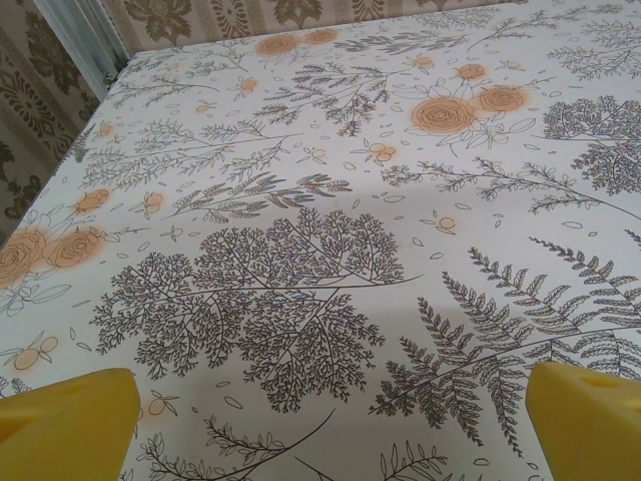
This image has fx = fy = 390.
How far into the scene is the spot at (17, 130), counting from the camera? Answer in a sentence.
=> It's about 0.334 m away.
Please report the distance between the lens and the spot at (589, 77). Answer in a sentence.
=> The camera is 0.258 m from the spot at (589, 77).
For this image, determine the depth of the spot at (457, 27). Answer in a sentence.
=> It's about 0.326 m away.
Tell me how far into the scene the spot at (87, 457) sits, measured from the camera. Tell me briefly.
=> Looks like 0.078 m.
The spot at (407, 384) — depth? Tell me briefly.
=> About 0.154 m from the camera.
